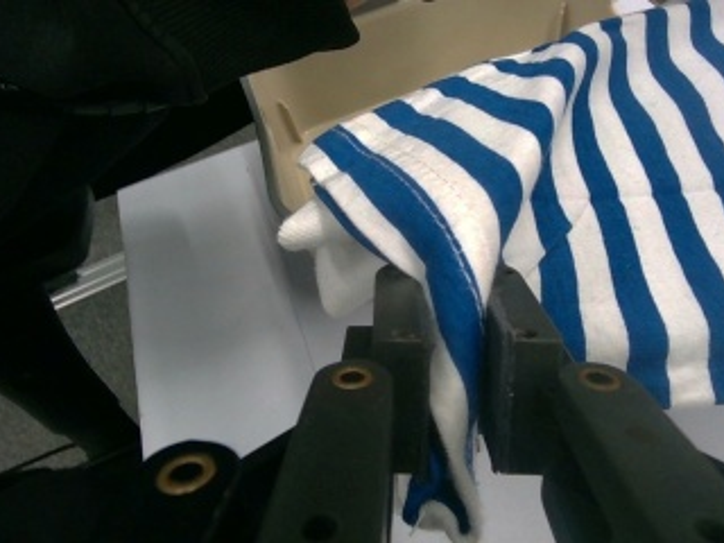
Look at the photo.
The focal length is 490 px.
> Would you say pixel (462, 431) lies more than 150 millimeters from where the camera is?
No
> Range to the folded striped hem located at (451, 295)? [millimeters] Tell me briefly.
87 millimeters or so.
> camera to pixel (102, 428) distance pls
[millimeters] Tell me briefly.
Depth: 473 millimeters.
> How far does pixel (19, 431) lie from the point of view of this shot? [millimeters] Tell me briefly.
Roughly 1124 millimeters.
